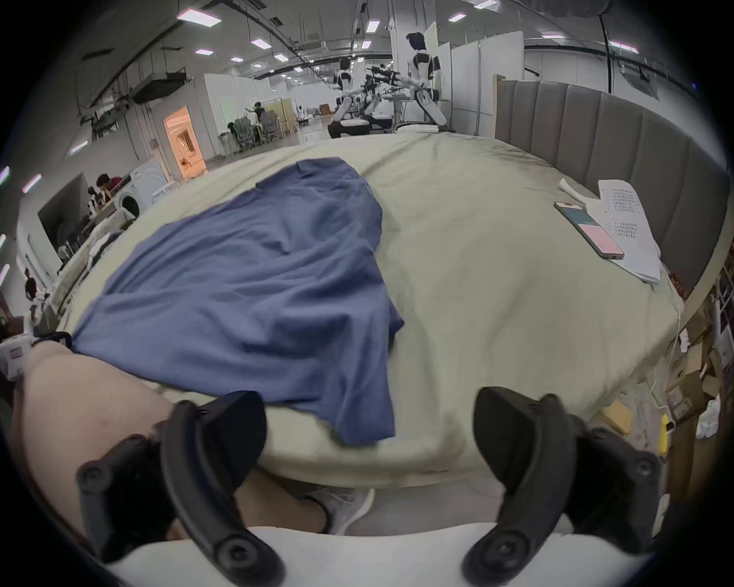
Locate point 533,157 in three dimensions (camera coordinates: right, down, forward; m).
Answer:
(0.644, -0.528, 0.569)

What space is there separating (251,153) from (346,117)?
302.9cm

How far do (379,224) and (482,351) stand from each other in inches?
7.15

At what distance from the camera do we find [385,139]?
28.04 inches

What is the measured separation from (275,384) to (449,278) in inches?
7.09

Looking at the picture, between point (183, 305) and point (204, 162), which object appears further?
point (204, 162)

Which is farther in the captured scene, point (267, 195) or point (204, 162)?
point (204, 162)

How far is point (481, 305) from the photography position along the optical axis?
6.80 inches

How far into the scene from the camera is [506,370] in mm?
132

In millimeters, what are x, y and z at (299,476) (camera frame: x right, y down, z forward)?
(-48, 129, 113)

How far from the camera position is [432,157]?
486 mm

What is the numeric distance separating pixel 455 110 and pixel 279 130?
5.175 metres

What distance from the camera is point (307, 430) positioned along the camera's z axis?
120 mm

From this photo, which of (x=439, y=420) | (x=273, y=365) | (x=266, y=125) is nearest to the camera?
(x=439, y=420)

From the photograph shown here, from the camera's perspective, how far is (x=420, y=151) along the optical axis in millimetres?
538

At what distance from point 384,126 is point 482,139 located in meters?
4.297

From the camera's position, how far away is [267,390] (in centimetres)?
16.1

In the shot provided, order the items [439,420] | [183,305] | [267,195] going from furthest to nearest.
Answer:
[267,195] > [183,305] > [439,420]

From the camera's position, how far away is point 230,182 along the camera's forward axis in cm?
56.4

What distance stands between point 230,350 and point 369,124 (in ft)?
13.728

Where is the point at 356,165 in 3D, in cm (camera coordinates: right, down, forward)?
(-2.5, -30.1, 45.5)

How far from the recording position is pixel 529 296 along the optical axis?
17.3 centimetres

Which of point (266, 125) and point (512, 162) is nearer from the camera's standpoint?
point (512, 162)
